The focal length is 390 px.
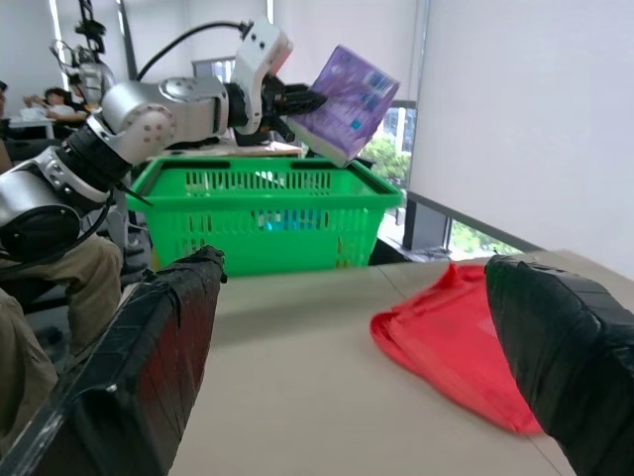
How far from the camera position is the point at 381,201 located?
22.69 inches

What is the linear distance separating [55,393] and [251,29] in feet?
1.33

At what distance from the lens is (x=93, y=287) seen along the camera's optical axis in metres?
1.12

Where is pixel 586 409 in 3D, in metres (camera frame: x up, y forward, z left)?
(-0.029, 0.064, -0.046)

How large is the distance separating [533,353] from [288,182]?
757 millimetres

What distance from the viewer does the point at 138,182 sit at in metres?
0.57

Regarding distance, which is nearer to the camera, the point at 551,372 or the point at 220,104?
the point at 551,372

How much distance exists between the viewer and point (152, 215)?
52.6 centimetres

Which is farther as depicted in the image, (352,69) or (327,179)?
(327,179)

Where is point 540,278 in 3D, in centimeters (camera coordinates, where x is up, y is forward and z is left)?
(-0.8, 7.8, -4.6)

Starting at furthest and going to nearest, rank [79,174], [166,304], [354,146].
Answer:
[354,146] > [79,174] > [166,304]

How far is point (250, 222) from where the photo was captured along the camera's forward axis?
0.56 meters

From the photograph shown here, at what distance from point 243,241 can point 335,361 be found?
0.24 metres

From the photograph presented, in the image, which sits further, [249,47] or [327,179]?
[327,179]

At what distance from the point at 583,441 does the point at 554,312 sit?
2.2 cm

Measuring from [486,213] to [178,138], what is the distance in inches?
33.95

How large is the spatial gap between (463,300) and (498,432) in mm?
169

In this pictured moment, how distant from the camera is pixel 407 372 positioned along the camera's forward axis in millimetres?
400

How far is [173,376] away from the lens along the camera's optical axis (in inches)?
2.67

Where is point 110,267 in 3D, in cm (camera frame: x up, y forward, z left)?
(-9.0, 114.4, 59.3)

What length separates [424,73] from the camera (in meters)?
1.22

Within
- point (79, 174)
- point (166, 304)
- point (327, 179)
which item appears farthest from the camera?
point (327, 179)

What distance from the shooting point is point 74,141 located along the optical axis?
1.171 ft
